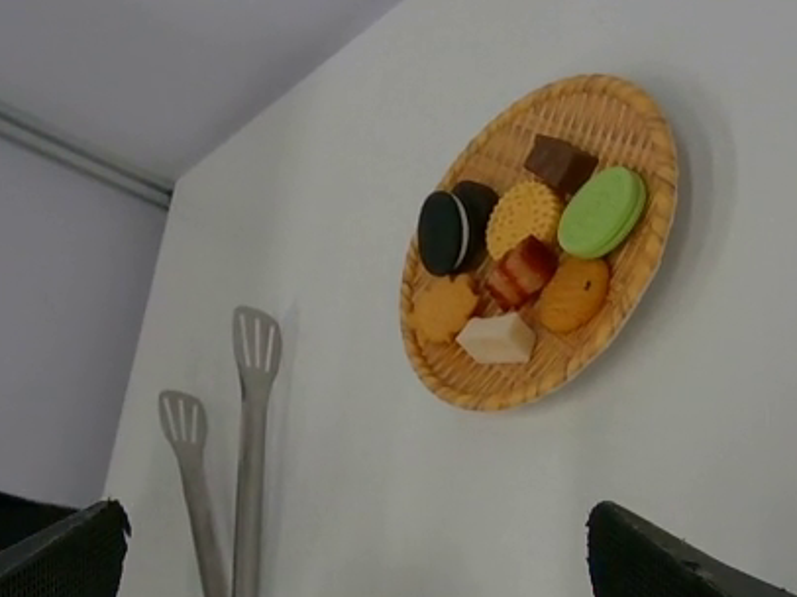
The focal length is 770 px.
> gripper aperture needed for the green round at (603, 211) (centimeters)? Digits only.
4.5
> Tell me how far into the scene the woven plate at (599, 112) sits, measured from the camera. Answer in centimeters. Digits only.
38.1
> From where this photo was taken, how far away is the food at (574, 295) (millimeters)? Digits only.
356
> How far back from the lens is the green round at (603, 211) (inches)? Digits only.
13.8
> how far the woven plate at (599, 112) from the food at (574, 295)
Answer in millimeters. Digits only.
100
